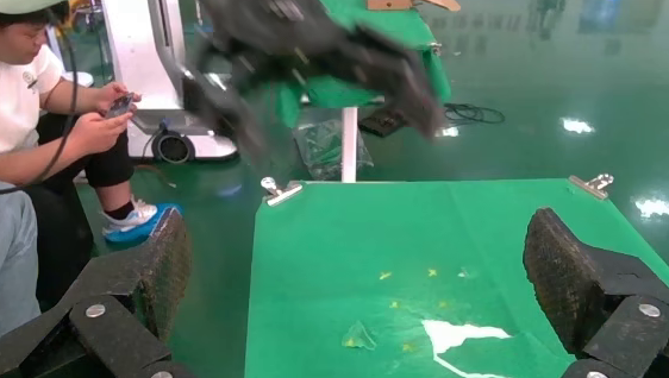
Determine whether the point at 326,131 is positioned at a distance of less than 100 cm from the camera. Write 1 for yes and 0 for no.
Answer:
0
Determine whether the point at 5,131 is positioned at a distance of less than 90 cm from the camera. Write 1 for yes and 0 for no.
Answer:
0
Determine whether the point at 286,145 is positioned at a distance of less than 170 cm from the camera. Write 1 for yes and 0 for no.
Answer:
0
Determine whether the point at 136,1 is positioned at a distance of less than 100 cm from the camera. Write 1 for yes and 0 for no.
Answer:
0
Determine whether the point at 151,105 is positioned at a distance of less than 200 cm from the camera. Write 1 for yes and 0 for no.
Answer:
0
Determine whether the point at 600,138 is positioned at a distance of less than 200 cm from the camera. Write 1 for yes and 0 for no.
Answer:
0
